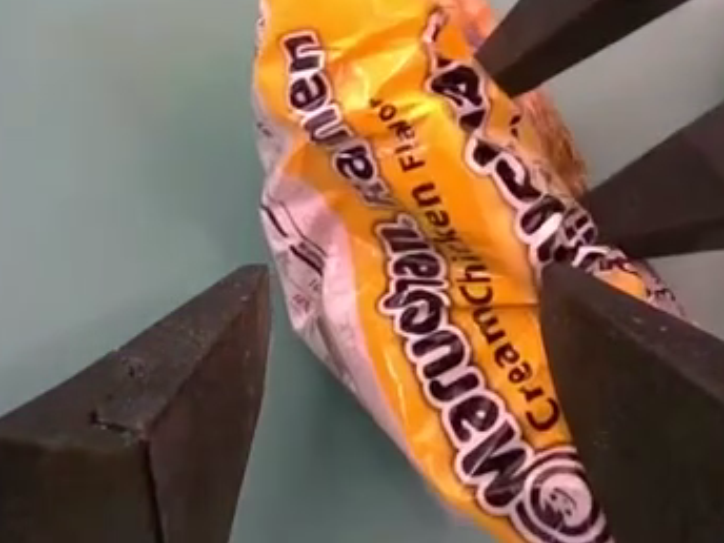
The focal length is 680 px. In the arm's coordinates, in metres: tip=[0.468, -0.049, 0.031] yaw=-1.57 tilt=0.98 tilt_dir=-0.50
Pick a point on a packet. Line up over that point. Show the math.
Packet: at (419, 211)
Where the gripper would land: (387, 301)
Error right in the image: about 0.001 m
Error up in the image: about 0.013 m
Image right, in the arm's axes = (cos(yaw), sin(yaw)) = (cos(-1.57), sin(-1.57)) = (0.001, -1.000)
Image up, in the arm's axes = (-sin(yaw), cos(yaw)) = (1.000, 0.001)
Move = error right * image right + error up * image up = 0.001 * (0.001, -1.000) + 0.013 * (1.000, 0.001) = (0.013, -0.001) m
Goal = tip + move = (0.468, -0.049) + (0.013, -0.001) = (0.481, -0.050) m
Distance to move = sqrt(0.013^2 + (-0.001)^2) = 0.013 m
Lined up to begin with (within 0.02 m)? 0.013 < 0.02, so yes
